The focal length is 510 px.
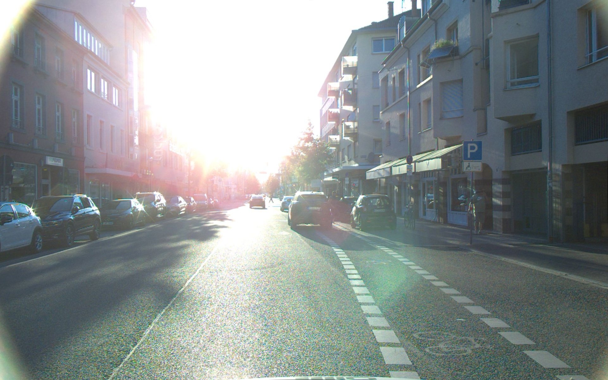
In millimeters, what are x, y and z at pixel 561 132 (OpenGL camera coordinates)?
(7734, 1587, -15650)

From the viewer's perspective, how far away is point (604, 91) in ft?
44.7

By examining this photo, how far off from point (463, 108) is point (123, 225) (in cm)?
1701

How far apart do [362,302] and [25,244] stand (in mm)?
10843

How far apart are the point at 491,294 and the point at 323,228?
629 inches

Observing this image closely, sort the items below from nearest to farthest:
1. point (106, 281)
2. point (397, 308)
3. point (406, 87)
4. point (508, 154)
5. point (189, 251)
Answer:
point (397, 308)
point (106, 281)
point (189, 251)
point (508, 154)
point (406, 87)

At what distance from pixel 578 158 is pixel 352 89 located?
35577mm

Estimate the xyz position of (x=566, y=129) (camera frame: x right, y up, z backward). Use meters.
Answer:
(7.74, 1.63, -15.39)

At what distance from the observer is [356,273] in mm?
10183

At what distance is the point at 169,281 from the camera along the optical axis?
30.4ft

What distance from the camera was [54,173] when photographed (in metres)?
27.6

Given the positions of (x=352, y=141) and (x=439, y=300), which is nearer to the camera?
(x=439, y=300)

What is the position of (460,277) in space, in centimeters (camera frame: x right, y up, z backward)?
(286, -164, -967)

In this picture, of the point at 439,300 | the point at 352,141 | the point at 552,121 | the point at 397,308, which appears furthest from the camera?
the point at 352,141

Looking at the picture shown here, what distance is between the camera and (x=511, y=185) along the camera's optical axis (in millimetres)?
19722

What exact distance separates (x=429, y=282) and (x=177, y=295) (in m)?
4.35

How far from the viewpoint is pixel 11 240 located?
13401mm

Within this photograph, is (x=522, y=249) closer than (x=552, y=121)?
Yes

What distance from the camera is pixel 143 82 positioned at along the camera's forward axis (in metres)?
46.3

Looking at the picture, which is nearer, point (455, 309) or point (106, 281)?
point (455, 309)

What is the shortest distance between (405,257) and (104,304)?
800cm

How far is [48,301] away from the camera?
775cm

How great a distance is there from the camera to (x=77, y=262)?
12771 millimetres
